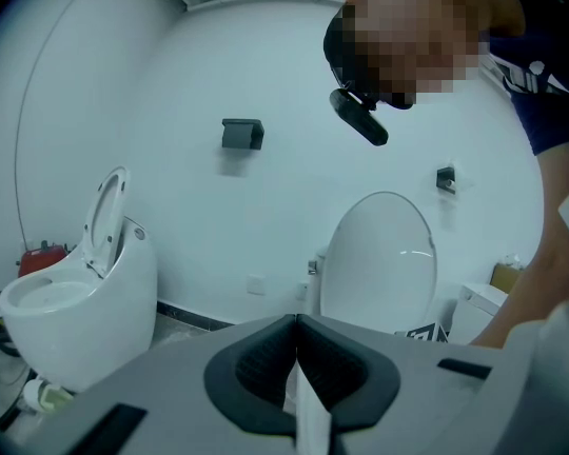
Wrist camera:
(1) Could you estimate how far the lid at pixel <381, 260> is from the camera?
Solution: The lid at pixel <381, 260> sits about 412 mm away.
(2) Are the camera and the spot at pixel <156, 198> less than 380 mm apart? (Y/N)
Solution: N.
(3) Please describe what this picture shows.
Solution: A dark gripper extends over a grey surface in a white-walled room containing toilets with raised lids, while a person wearing a dark cap leans in from the upper right.
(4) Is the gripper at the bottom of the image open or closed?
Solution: It appears closed.
(5) Let me know the depth of the spot at pixel <204, 201>.
Solution: It's 820 mm away.
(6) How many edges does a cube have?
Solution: A cube has twelve edges.
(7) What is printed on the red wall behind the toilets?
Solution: The wall is white, with no visible print.
